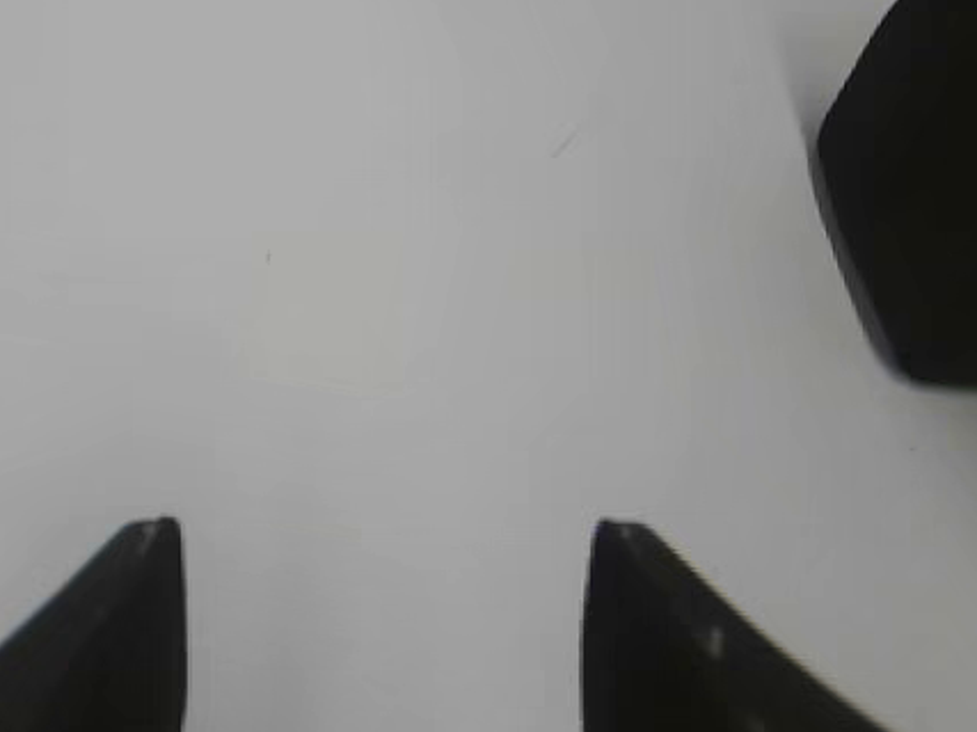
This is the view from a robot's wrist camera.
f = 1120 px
Q1. Give me the side offset to the black bag at (952,170), measured from the fingertips. Measure in centimetres.
A1. right 20.7

Q2. how far ahead of the gripper tips is the black bag at (952,170) along its axis
Measure in centimetres. Digits only.
A2. 29.7

